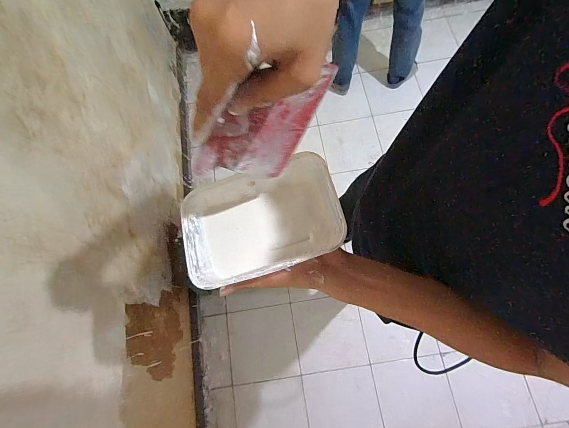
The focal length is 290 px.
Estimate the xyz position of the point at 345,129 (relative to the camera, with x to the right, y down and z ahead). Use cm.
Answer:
(32.7, -45.1, 156.0)

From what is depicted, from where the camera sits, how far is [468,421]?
119.8 cm

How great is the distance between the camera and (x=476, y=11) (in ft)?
5.856

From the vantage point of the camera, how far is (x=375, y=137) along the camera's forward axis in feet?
5.092

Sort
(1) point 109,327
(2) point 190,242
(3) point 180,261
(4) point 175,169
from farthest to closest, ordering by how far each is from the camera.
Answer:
(4) point 175,169, (3) point 180,261, (1) point 109,327, (2) point 190,242

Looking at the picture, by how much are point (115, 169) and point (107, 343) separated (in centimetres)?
50.0

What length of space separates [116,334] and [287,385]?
74.9cm

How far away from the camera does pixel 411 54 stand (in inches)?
61.59

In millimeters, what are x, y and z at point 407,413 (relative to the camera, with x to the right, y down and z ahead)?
(507, 823, 1198)

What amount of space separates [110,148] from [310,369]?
1122mm

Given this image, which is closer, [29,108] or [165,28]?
[29,108]

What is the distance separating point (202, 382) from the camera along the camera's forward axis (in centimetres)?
122.7

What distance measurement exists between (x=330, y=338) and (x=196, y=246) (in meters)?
1.130

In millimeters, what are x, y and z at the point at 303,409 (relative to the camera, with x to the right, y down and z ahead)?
(78, 803, 1195)

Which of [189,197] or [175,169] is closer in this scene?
[189,197]

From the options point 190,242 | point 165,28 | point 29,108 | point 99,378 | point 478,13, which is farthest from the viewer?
point 478,13

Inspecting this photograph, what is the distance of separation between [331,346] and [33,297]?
1.079 meters

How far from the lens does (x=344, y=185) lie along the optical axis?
1479 mm

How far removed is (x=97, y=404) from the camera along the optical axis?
2.189 ft

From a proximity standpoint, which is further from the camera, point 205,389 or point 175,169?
point 175,169

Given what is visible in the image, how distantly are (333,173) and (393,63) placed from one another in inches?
27.94

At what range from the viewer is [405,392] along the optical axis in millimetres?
1230

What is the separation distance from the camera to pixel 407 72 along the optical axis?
1.614 meters
